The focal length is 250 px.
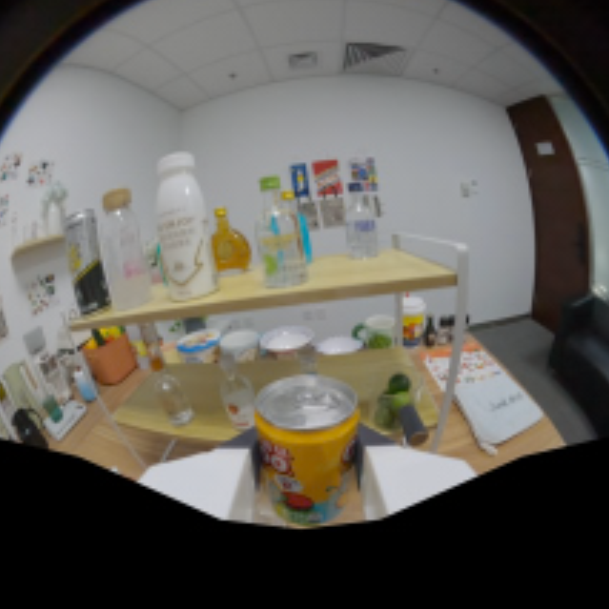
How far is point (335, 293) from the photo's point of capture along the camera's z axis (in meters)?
0.19

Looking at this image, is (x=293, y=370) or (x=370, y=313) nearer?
(x=293, y=370)

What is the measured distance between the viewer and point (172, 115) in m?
1.50

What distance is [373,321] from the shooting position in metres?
0.70

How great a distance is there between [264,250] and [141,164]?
5.802ft

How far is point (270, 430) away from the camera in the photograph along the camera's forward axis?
0.305 ft

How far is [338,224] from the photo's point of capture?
1.90m

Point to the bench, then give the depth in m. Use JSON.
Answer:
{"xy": [130, 418], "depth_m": 0.286}

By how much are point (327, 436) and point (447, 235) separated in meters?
2.26

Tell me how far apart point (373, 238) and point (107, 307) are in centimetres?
36.3

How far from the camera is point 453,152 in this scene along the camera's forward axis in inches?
63.81

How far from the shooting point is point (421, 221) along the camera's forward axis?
6.059 feet

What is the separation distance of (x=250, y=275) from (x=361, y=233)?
0.14 m

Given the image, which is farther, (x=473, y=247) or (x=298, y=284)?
(x=473, y=247)

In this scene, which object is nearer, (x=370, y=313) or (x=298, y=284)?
(x=298, y=284)

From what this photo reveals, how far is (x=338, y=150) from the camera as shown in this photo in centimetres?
171.6

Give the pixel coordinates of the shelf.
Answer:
(338, 278)

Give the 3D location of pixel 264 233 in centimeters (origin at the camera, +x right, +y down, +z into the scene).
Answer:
(-3.3, -5.8, 19.7)

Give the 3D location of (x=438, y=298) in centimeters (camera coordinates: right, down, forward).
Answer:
(121.7, -5.2, 203.6)
